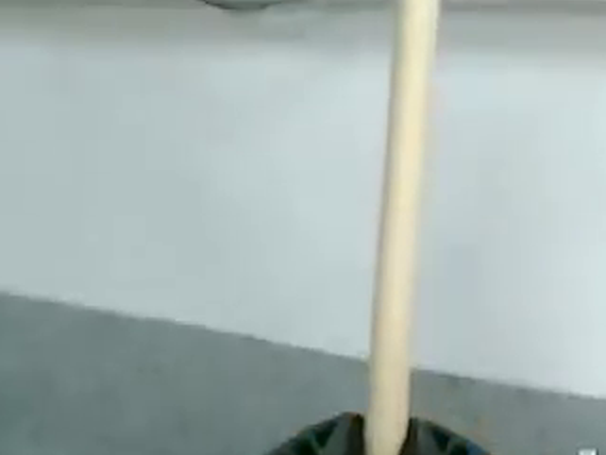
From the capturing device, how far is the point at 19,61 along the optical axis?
1.809ft

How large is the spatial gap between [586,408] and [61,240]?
387 millimetres

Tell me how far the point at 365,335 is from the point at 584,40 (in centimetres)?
24.3

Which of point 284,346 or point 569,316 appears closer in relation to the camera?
point 569,316

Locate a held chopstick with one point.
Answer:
[408, 106]

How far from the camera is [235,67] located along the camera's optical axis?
47.1 centimetres

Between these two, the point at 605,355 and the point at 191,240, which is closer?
the point at 605,355

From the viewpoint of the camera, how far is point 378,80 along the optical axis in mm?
428

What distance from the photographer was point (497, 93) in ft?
1.30

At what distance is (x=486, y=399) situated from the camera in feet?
1.53

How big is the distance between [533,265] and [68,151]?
311 mm

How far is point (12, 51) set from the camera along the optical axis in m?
0.55

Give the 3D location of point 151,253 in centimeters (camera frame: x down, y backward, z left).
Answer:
(1.8, -59.8, 10.0)

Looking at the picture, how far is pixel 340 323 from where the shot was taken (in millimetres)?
540

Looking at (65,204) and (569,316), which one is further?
(65,204)

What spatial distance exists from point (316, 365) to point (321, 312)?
0.116ft

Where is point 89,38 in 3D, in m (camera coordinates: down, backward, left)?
(-0.105, -0.513, 0.118)

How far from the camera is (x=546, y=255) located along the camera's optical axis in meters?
0.43
